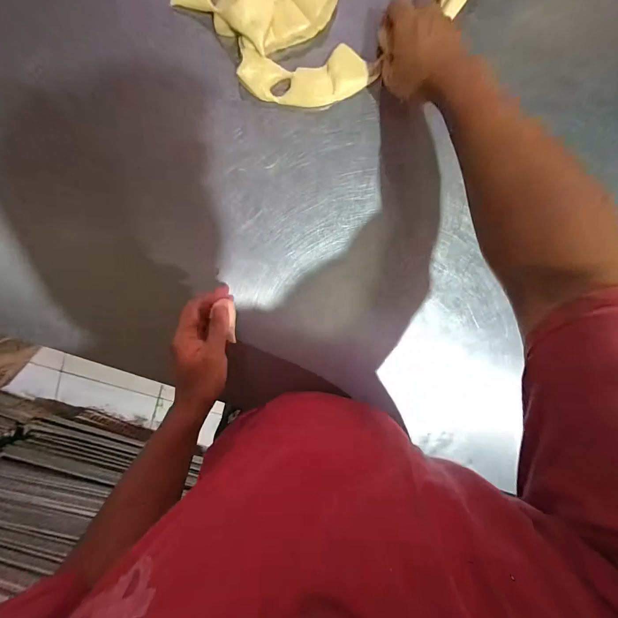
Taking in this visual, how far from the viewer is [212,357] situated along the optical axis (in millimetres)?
348

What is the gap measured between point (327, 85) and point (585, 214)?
1.072 ft

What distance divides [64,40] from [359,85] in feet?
1.171

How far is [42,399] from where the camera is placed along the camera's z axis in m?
1.346

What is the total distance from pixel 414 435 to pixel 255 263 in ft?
1.140

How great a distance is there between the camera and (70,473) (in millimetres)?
1079

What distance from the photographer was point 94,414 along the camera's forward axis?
1323 millimetres

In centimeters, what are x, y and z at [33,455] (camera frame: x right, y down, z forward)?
(-91.4, 48.8, 105.3)

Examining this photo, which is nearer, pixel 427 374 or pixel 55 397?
pixel 427 374

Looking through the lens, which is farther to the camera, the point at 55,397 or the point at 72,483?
the point at 55,397

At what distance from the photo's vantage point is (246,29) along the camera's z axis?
1.224 feet

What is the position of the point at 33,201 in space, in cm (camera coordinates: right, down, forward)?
(-33.3, -13.0, 38.4)

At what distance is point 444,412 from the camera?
1.562 feet

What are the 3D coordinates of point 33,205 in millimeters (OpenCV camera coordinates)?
(-335, -125, 385)

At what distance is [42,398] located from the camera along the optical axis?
134.4cm

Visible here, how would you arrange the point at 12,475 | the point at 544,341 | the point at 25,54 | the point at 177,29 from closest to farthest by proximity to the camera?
1. the point at 544,341
2. the point at 25,54
3. the point at 177,29
4. the point at 12,475

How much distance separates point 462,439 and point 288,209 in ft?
1.394

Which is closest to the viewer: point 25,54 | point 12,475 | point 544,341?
point 544,341

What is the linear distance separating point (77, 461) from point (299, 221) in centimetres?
124.1

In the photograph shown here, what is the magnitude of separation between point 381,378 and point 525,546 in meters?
0.301

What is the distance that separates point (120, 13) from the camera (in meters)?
0.395

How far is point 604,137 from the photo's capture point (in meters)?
0.435

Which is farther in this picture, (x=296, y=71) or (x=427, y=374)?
(x=427, y=374)
